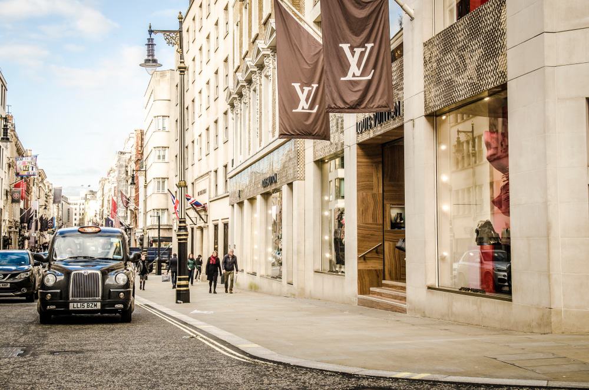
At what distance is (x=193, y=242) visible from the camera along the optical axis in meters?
51.6

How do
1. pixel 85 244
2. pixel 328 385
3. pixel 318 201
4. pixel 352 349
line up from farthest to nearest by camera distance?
pixel 318 201
pixel 85 244
pixel 352 349
pixel 328 385

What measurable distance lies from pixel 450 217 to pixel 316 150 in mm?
8811

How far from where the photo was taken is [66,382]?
775 centimetres

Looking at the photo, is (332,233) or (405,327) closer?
(405,327)

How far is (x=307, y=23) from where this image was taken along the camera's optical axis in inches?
669

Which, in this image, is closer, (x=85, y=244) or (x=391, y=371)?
(x=391, y=371)

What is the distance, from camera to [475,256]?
14.0m

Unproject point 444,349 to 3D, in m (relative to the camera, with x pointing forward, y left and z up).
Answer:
(9.95, -2.15, -2.21)

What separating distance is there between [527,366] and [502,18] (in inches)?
270

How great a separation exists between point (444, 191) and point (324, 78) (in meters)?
4.81

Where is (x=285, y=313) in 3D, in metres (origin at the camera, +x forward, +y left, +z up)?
(17.33, 0.23, -2.95)

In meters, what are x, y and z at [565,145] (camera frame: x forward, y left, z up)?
(11.25, -4.37, 0.79)

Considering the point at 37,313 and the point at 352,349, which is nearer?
the point at 352,349

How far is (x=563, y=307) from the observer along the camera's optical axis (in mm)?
10945

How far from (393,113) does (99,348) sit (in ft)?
31.1

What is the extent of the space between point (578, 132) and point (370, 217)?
8747mm

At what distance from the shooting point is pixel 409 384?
24.5 feet

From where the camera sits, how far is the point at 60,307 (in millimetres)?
14508

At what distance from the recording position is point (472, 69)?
13.5 metres

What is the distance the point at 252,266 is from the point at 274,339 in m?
21.8

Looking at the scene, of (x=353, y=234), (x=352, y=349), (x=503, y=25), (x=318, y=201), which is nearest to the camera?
(x=352, y=349)

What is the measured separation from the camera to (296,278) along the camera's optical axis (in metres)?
24.5
